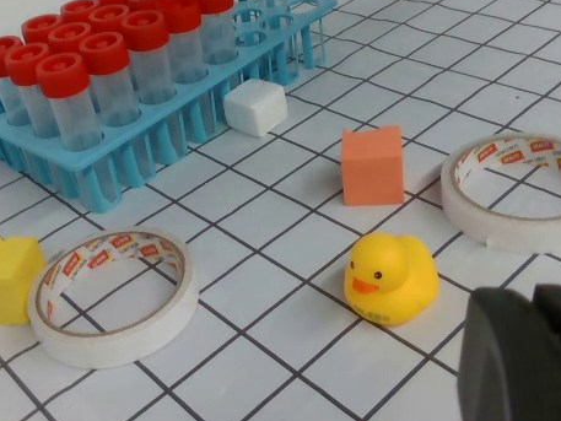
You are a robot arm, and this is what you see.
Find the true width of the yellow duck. Around 50 millimetres.
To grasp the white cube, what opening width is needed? Around 49 millimetres.
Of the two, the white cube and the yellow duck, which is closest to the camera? The yellow duck.
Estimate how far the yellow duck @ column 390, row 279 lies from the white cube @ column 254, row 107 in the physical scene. Around 204 millimetres.
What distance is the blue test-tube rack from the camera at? Around 590 millimetres.
